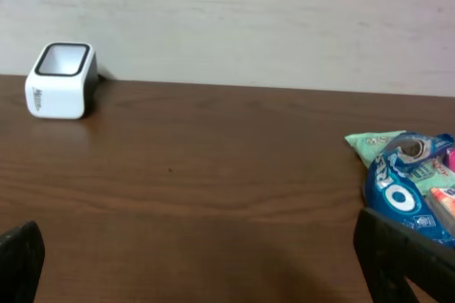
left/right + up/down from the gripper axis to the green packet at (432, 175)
The gripper should go 272 millimeters right and 120 millimeters down.
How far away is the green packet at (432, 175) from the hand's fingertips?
Estimated at 372 millimeters.
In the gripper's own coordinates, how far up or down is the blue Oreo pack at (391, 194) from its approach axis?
It's 117 millimeters down.
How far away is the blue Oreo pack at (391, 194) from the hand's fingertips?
Estimated at 298 millimeters.
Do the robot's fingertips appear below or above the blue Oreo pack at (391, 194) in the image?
The robot's fingertips appear below the blue Oreo pack at (391, 194) in the image.
